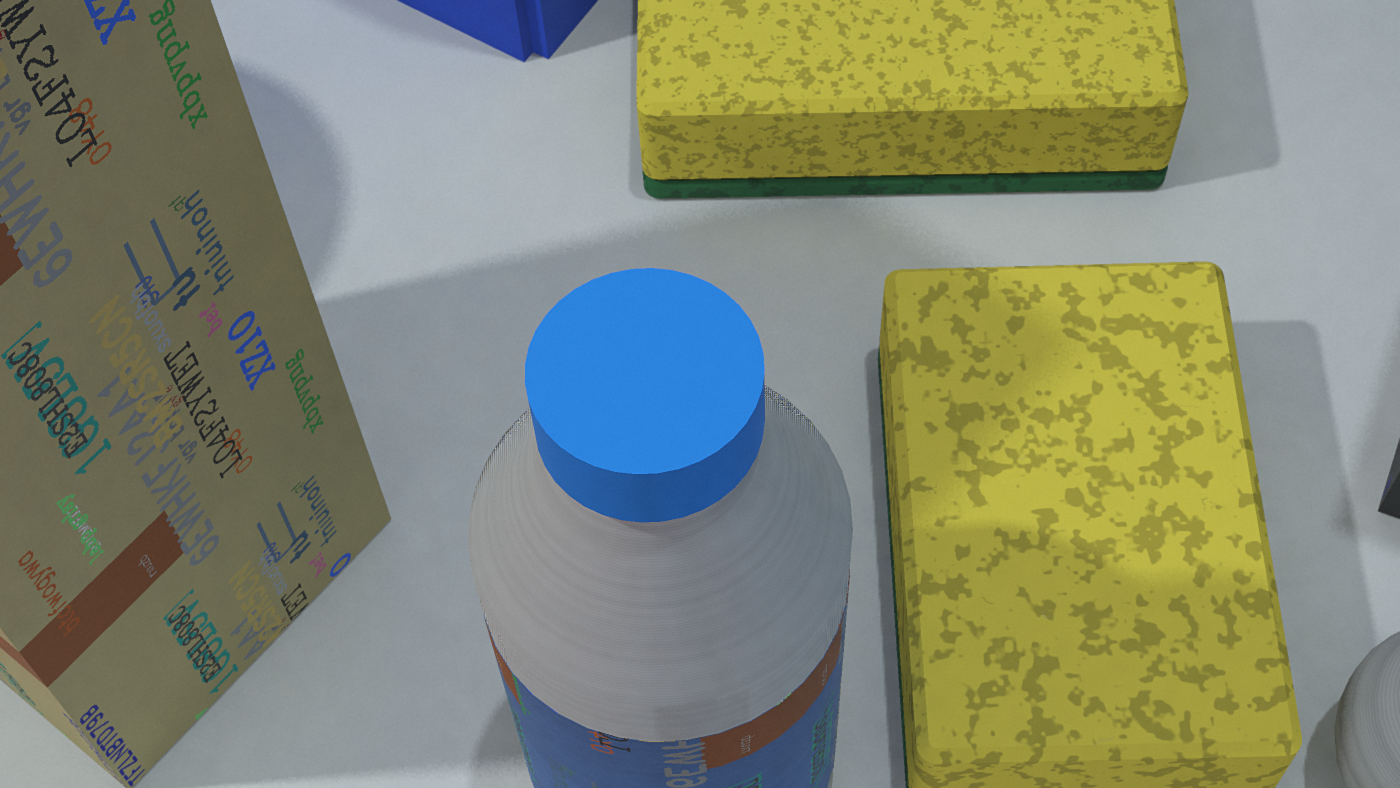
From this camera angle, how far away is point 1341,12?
464 mm

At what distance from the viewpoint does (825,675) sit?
306 mm

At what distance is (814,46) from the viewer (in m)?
0.42

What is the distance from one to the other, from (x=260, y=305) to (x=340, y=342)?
103 millimetres

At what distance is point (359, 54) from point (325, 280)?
61mm

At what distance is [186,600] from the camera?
1.171 ft

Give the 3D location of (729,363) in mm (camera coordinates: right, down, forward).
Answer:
(4, -4, 257)

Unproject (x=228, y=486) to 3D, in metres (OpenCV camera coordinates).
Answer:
(-0.080, 0.016, 0.347)

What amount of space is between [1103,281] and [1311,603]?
73 millimetres

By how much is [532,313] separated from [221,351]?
0.12m

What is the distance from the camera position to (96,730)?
35.6 centimetres

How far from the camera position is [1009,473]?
37.3 centimetres

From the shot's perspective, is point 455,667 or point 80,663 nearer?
point 80,663

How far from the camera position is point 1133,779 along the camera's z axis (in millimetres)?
355

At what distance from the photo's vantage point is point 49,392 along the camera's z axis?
0.29m

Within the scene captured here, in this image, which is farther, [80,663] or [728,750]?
[80,663]

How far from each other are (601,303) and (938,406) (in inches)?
5.19

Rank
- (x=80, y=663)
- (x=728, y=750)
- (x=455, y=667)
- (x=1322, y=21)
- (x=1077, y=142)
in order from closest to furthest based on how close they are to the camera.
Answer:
(x=728, y=750)
(x=80, y=663)
(x=455, y=667)
(x=1077, y=142)
(x=1322, y=21)

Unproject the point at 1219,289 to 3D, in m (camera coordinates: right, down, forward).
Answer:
(0.099, -0.020, 0.391)

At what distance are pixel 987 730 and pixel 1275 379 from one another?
0.11 m

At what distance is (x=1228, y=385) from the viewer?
380 mm

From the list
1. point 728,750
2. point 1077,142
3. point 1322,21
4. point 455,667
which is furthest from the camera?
point 1322,21
